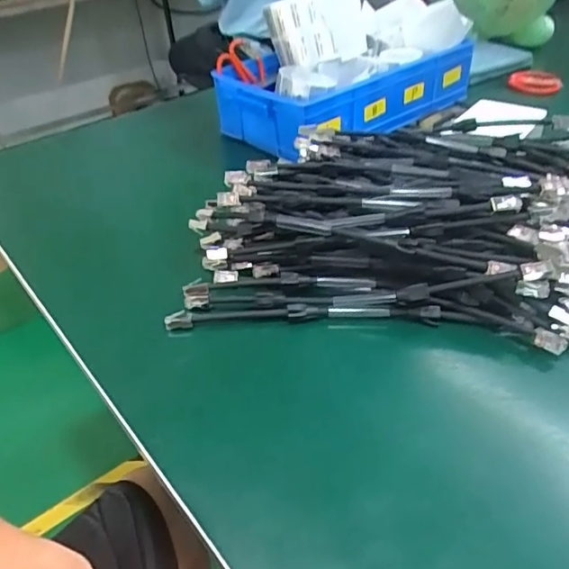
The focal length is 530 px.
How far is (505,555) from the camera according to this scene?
0.29m

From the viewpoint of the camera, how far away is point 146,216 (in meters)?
1.23

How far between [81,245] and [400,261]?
104.3cm

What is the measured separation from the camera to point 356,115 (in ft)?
2.33

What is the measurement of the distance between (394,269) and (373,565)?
241 millimetres

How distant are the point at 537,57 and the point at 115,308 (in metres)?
1.18

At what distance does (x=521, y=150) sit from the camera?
20.88 inches

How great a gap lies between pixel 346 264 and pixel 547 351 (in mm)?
175

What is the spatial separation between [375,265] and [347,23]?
0.50 m

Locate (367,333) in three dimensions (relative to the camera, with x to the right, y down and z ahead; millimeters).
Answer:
(71, 42, 449)

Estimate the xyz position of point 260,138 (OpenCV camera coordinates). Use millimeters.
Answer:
(-35, -212, 767)

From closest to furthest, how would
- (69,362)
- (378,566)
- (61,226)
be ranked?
(378,566) → (61,226) → (69,362)

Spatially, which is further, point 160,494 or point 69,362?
point 69,362

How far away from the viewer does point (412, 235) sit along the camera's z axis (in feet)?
1.43

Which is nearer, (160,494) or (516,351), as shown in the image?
(516,351)

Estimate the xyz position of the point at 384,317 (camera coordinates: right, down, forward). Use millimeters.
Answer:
(84, 28, 446)

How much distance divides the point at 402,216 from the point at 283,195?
0.12 m

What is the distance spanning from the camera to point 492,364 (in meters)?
0.41

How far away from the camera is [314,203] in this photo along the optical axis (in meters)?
0.48

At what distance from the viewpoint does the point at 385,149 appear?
1.764 feet

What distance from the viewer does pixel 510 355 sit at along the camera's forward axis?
0.42 meters

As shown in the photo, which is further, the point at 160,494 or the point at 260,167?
the point at 160,494

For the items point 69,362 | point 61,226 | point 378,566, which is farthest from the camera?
point 69,362
